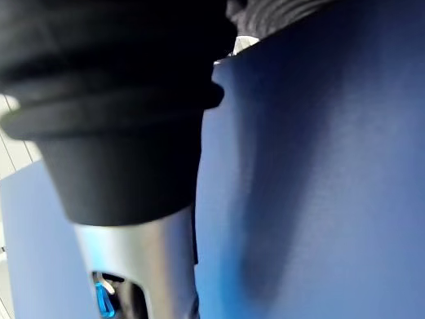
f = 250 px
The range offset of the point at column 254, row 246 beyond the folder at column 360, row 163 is 3.7 centimetres.
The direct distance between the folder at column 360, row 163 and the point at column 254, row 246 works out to 7.9 centimetres.
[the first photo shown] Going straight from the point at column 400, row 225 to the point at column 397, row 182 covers 2.0 centimetres.
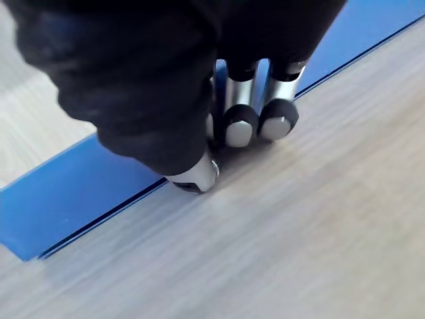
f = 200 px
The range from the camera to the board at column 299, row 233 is 9.4 centimetres.
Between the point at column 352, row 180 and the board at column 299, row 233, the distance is 4.0 centimetres.
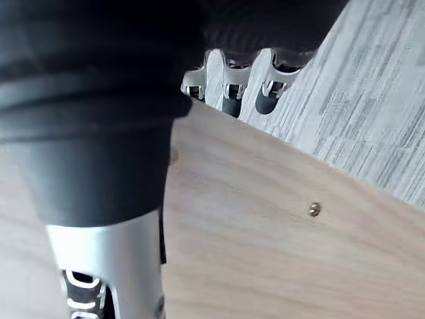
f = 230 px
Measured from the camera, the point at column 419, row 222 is 21.5 centimetres away.
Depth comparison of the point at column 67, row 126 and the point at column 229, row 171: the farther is the point at column 229, row 171.
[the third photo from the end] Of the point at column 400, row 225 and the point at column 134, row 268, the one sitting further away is the point at column 400, row 225.
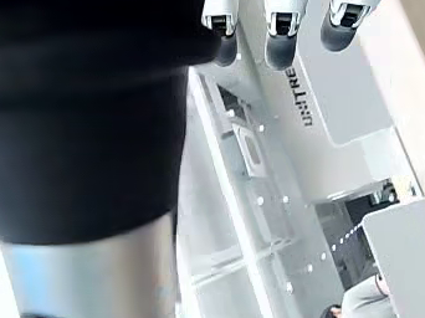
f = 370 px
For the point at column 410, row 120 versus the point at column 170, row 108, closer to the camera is the point at column 170, row 108.
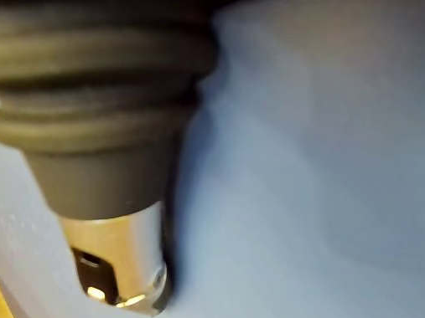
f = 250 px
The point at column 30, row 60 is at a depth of 6.8 centimetres.
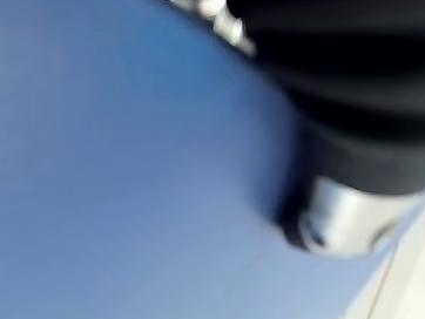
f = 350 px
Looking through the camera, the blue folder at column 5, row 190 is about 4.7 centimetres away.
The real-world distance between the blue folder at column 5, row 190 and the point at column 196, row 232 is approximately 3.5 centimetres.
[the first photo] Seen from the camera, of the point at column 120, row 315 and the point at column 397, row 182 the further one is the point at column 397, row 182.
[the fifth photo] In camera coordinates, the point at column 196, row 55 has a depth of 7.8 centimetres.
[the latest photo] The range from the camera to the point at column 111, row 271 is 6.1 centimetres.
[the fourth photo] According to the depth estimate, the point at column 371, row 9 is 15.2 centimetres from the camera.
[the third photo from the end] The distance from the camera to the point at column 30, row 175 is 6.1 centimetres.
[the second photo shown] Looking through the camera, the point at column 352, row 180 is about 10.2 centimetres away.
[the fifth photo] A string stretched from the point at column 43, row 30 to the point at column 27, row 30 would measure 0.4 centimetres.
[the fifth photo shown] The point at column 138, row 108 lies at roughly 7.8 centimetres from the camera.
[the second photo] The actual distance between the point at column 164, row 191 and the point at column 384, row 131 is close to 13.5 centimetres.
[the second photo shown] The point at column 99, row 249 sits 12.0 centimetres from the camera.
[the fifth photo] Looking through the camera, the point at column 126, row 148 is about 8.5 centimetres away.
